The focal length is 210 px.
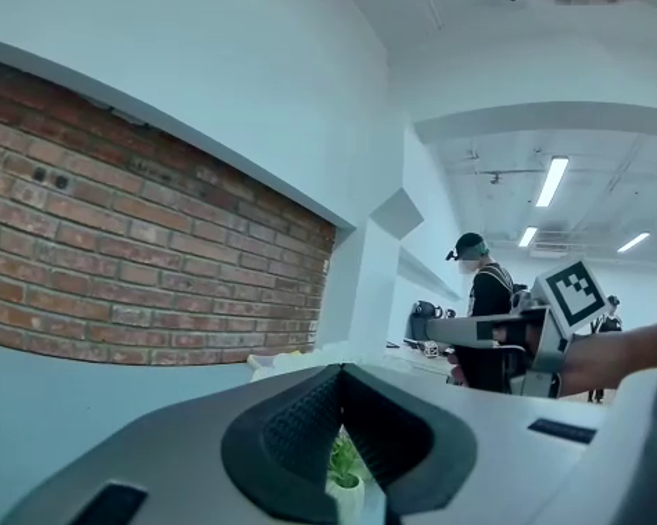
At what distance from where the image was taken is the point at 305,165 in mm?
748

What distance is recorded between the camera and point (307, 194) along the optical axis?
763mm

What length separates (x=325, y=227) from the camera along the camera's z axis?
104.9 centimetres

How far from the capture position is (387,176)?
96.8cm

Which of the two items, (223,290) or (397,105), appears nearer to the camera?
(223,290)

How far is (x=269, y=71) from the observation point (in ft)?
1.891

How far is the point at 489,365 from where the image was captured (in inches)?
7.39

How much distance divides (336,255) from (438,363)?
89.7cm

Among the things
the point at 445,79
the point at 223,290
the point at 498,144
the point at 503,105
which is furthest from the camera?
the point at 498,144

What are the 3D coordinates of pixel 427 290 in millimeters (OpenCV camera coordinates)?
(1285, 363, 2544)

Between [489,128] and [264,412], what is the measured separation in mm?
1550

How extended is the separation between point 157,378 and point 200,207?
1.711 feet

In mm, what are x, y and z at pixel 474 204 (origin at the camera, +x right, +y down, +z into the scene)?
(2711, -1090, 3328)

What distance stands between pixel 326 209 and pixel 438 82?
46.93 inches

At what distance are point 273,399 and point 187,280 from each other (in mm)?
658

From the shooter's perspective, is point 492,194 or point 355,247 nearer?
point 355,247

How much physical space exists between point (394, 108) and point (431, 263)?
5.074 ft

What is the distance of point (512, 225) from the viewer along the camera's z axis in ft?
11.837

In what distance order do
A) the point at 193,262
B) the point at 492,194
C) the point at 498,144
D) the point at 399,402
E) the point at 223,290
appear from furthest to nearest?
1. the point at 492,194
2. the point at 498,144
3. the point at 223,290
4. the point at 193,262
5. the point at 399,402

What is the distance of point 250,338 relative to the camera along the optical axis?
755 mm

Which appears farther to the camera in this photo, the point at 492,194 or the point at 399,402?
the point at 492,194

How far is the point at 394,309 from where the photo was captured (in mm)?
1785

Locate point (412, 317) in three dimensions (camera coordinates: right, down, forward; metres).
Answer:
(0.871, 0.581, 2.047)
